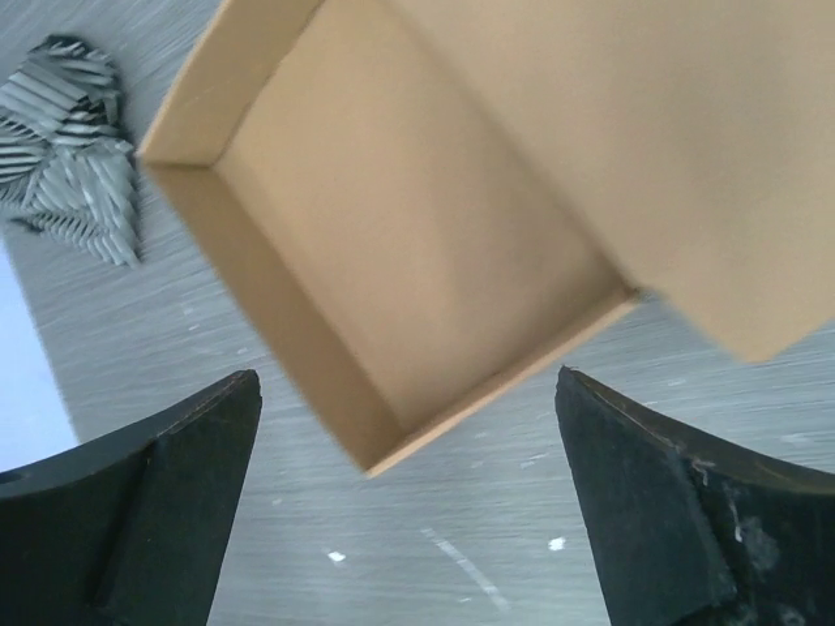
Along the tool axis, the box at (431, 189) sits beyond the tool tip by eighteen centimetres.
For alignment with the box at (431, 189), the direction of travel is right.
